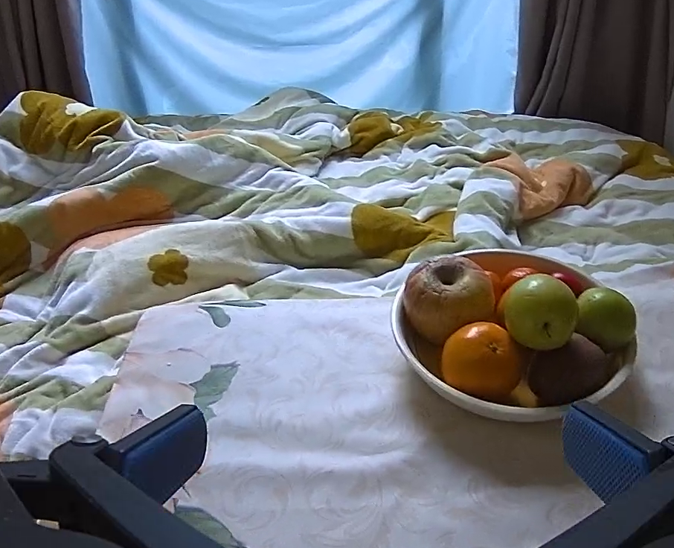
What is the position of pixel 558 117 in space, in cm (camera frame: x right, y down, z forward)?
(64.1, -46.3, 149.0)

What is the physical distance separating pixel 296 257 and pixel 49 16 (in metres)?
1.066

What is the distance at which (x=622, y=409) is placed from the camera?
376 mm

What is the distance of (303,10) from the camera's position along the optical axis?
1.465 metres

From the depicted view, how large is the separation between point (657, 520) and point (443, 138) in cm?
118.7

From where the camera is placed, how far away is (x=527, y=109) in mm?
1517

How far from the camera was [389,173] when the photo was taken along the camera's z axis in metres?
1.113

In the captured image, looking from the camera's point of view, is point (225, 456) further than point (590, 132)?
No

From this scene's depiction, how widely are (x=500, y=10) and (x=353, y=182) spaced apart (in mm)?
822

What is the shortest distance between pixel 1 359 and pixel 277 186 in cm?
57.2

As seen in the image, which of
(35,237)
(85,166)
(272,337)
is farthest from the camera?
(85,166)

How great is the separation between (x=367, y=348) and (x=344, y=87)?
1.290 m

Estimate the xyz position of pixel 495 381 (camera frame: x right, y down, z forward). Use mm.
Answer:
(107, 73, 361)

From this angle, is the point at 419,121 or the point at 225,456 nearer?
the point at 225,456

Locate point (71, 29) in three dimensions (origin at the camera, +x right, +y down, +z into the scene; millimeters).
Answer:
(-742, -666, 1296)

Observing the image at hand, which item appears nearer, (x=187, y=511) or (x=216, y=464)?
(x=187, y=511)

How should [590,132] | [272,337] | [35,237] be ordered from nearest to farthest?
[272,337] → [35,237] → [590,132]

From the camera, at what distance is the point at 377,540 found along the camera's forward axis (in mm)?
310

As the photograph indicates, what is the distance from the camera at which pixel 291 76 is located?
156.7cm

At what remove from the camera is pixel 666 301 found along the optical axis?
0.476 m

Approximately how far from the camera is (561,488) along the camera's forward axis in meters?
0.326

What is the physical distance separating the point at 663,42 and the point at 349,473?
4.788ft

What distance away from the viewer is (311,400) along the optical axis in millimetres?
408
